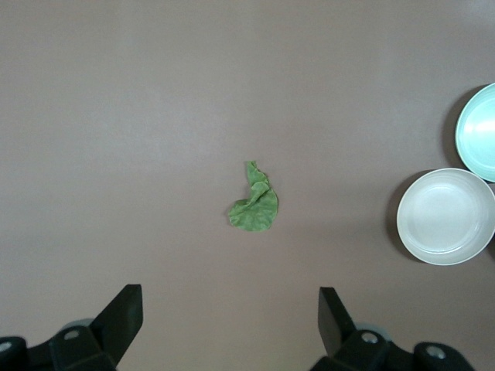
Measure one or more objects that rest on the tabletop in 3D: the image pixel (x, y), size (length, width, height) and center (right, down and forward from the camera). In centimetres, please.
- green lettuce leaf: [257, 212], [13.8, 9.1, 1.6], [2.1, 3.1, 62.1] cm

